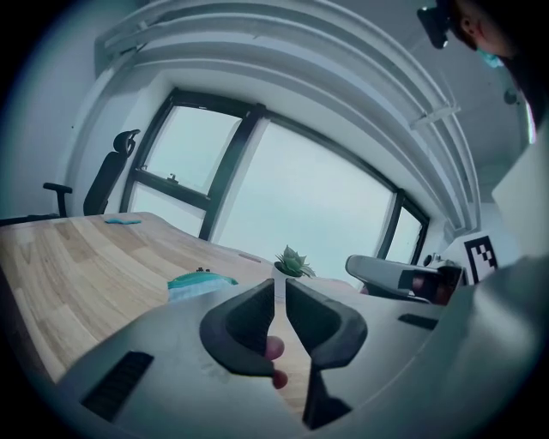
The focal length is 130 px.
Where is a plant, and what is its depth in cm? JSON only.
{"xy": [292, 264], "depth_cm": 42.4}
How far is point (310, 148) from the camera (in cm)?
102.5
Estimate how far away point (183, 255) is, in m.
0.410
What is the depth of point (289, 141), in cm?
99.6
